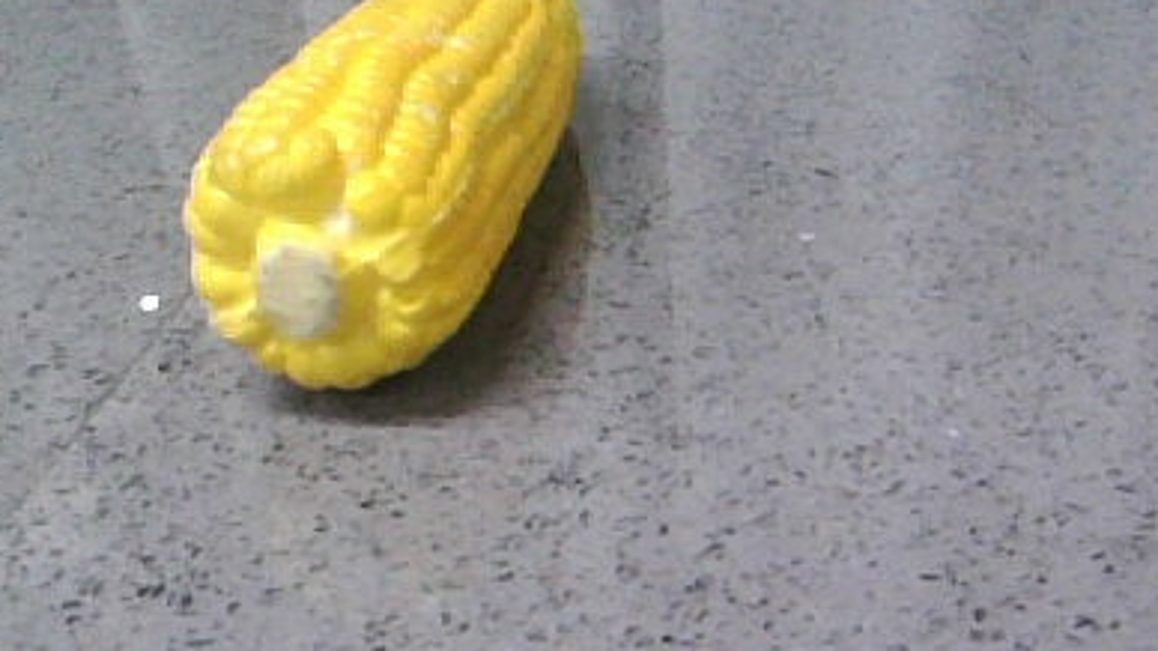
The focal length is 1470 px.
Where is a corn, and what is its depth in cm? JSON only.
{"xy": [359, 195], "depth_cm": 23.2}
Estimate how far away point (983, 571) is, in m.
0.222
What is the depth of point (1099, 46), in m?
0.416
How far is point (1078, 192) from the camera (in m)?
0.334
